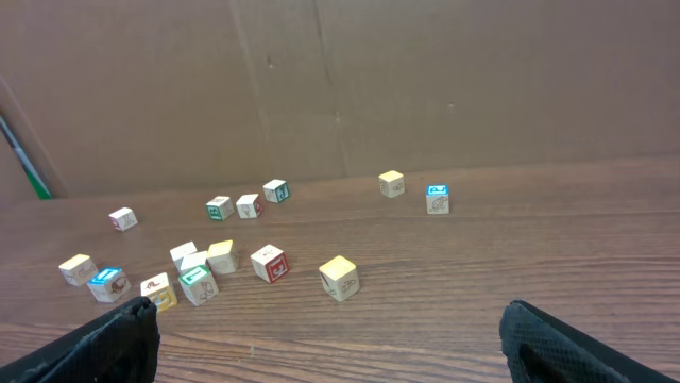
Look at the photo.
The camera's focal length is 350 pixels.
Input: If the yellow-faced cube at (156, 287) stays put, which way does the X-marked cube at (338, 270) go to reach it, right or left?
Output: left
Input: Which horizontal direction in the frame leads the X-marked cube at (338, 270) to the white picture cube at (109, 283)?
Output: left
Input: Quick check: is the X-marked cube at (338, 270) more than 3 cm wide?
Output: yes
